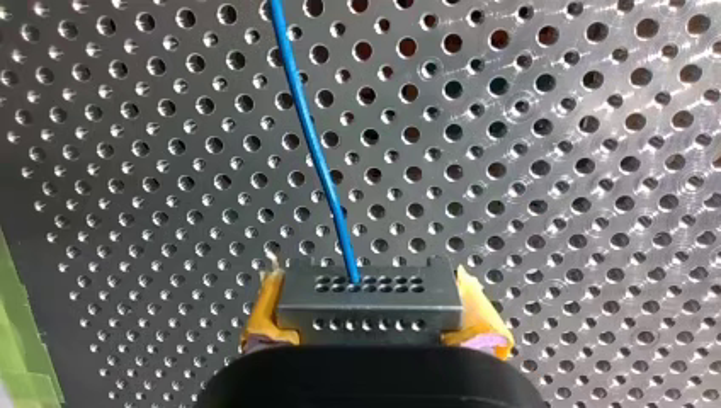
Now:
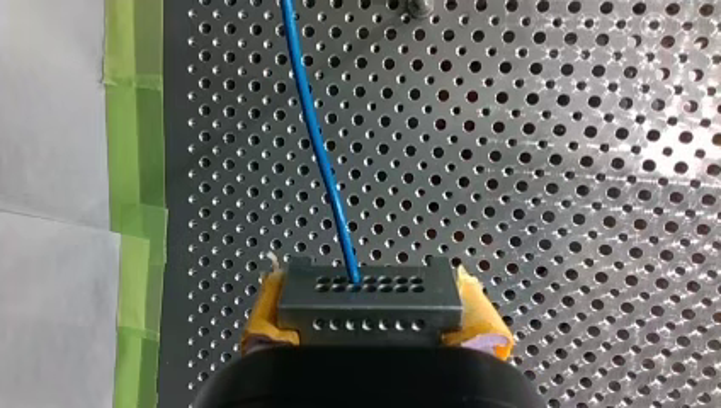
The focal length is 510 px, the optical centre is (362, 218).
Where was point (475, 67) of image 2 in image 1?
out of view
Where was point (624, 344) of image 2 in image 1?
[692, 89]
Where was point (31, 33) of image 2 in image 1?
out of view
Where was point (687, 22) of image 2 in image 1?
out of view
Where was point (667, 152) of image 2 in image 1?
out of view
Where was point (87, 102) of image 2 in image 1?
out of view
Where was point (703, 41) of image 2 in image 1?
out of view
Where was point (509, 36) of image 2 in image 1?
out of view
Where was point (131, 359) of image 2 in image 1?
out of view
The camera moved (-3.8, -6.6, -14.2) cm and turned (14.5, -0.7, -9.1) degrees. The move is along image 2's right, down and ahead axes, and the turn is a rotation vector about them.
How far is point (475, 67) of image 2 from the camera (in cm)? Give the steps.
Match in image 1: out of view, so can't triangulate
Depth ≈ 36.2 cm
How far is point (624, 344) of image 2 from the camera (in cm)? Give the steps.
Match in image 1: (692, 89)
Lens distortion: small
Without the rotation = (692, 89) rotated by (-14.5, 0.7, 9.1) degrees = (701, 273)
Parallax in x = 701 − 624 = 77 px
Pixels from centre = 701 − 362 = 339 px
Depth = (focal length × move right − pixels from centre × move ahead) / parallax = (510 × (-3.8) − 339 × (-14.2)) / 77 = (-1938 − (-4813.8)) / 77 = 2875.8 / 77 = 37.3 cm
